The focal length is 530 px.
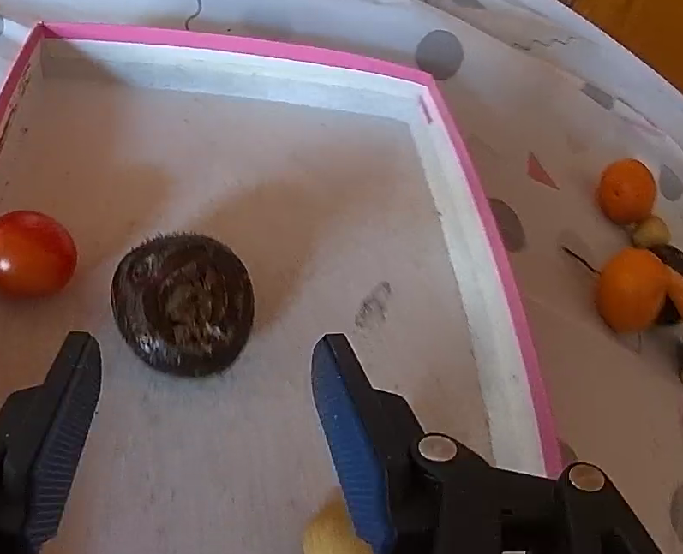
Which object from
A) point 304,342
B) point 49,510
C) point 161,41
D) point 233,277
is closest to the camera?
point 49,510

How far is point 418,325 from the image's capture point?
0.200 meters

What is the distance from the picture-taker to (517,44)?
374 millimetres

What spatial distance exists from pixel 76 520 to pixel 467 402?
0.450ft

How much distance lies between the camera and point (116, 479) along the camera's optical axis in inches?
5.30

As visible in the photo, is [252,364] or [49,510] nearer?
[49,510]

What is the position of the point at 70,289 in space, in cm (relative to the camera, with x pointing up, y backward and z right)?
(-0.6, -15.7, -8.8)

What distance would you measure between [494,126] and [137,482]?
26.2 cm

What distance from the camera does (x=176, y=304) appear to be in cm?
14.5

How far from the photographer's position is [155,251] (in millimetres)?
151

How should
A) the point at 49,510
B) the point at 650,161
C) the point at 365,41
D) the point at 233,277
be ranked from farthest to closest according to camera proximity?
the point at 650,161
the point at 365,41
the point at 233,277
the point at 49,510

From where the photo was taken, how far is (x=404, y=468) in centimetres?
8.2

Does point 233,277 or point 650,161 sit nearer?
point 233,277

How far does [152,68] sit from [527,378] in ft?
0.649

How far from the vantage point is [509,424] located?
7.00 inches

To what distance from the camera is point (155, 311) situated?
0.141 meters

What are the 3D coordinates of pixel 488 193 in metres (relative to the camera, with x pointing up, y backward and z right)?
(0.040, -0.260, 0.076)

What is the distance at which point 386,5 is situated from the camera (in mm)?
279

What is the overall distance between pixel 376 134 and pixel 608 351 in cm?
16.0

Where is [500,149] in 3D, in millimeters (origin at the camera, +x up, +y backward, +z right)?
(68, -286, 93)

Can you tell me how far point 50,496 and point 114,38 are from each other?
193 mm

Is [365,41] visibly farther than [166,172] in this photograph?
Yes

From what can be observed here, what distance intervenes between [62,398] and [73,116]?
0.153 meters
